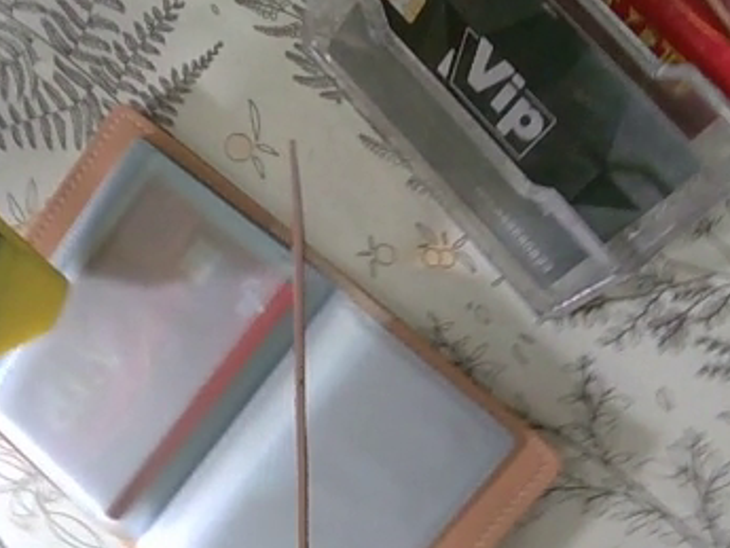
- the spot at (172, 123) z distance from camera: 24.0 cm
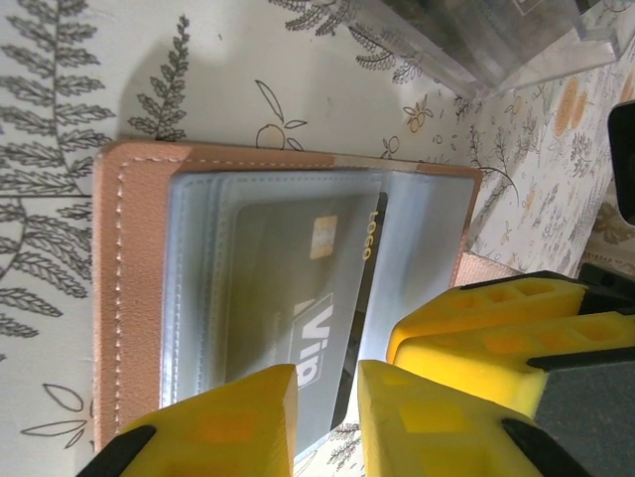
- the spot at (598, 462) z distance from camera: 8.9 cm
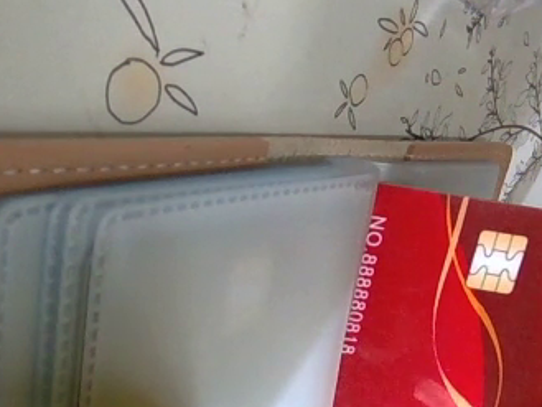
- the spot at (269, 28) z distance from camera: 9.4 cm
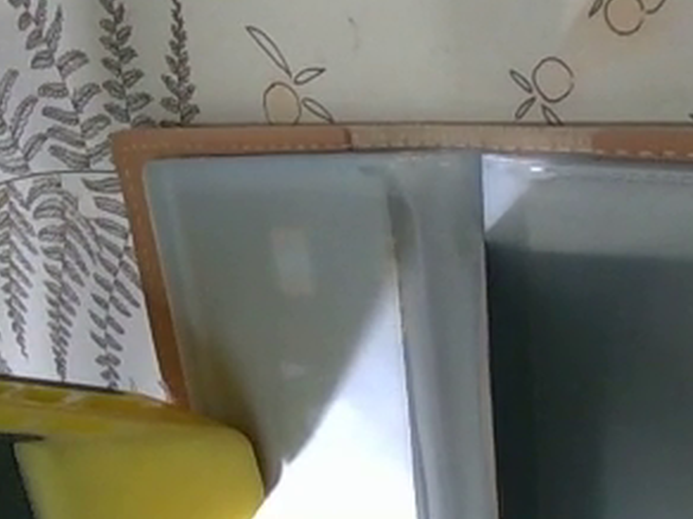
- the spot at (369, 124) z distance from camera: 14.3 cm
